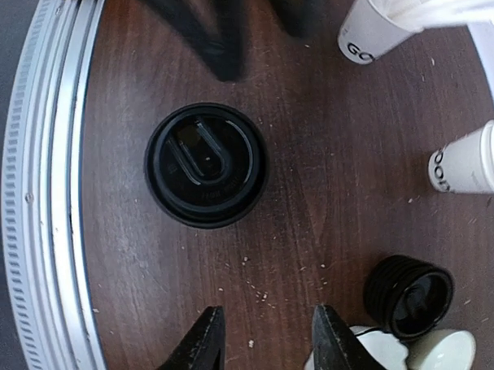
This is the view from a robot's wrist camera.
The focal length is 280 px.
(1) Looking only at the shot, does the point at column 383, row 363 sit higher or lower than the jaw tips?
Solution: The point at column 383, row 363 is lower in the shot.
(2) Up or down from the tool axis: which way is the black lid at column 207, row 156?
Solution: Move up.
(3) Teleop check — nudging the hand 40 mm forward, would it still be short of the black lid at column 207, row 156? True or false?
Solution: True
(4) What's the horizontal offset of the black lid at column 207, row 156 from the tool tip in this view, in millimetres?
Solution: Estimate: 39 mm to the left.
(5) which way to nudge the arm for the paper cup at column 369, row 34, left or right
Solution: I'd say right.
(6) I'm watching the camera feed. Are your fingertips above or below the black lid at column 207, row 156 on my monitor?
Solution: In the 2D image, the fingertips are below the black lid at column 207, row 156.
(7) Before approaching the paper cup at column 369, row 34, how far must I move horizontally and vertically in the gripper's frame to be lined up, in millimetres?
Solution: Move the gripper 123 mm to the right and 124 mm up.
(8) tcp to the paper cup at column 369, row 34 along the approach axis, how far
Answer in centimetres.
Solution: The paper cup at column 369, row 34 is 26.4 cm ahead.
